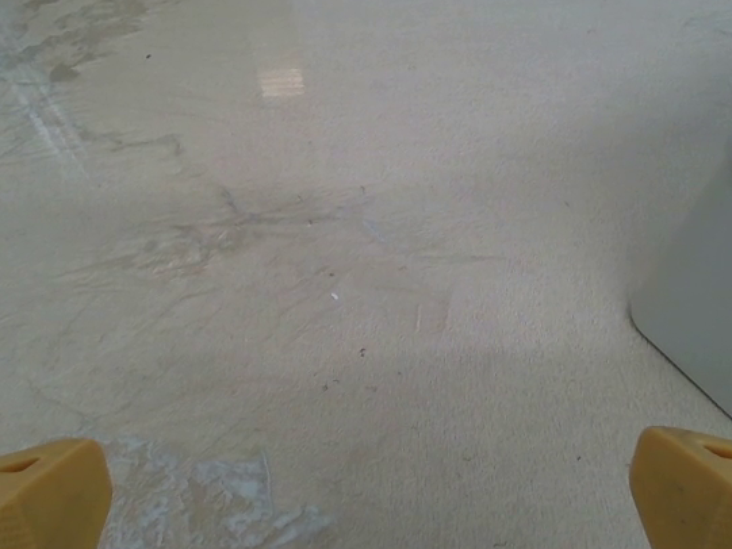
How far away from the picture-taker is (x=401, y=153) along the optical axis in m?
0.23

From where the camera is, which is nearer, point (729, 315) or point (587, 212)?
point (729, 315)

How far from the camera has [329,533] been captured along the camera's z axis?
14.3 centimetres

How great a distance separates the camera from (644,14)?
0.949ft

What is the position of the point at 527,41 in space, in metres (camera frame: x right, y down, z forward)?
(0.086, -0.125, 0.279)

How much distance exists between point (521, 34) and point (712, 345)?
0.20m

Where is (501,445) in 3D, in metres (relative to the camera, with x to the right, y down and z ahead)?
(0.039, 0.050, 0.155)

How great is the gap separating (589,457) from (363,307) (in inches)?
3.29

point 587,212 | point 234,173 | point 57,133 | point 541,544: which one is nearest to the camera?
point 541,544

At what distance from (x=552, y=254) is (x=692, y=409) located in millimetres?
66

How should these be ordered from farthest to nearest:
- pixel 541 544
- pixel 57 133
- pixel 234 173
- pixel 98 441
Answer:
pixel 57 133 → pixel 234 173 → pixel 98 441 → pixel 541 544

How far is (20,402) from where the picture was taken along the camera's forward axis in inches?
6.71

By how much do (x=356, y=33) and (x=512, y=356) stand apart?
209 millimetres

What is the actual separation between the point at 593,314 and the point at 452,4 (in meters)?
0.22

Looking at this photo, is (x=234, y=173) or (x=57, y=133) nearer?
(x=234, y=173)

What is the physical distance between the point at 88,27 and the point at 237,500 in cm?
30.3

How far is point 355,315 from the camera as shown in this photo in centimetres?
18.3

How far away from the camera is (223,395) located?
169 millimetres

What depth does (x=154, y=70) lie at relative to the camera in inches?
11.10

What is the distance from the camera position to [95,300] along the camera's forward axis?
193 millimetres

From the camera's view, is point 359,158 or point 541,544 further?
point 359,158

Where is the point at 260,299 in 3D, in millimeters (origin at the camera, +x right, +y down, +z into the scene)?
(-38, 9, 189)

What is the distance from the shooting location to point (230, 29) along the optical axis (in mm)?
303
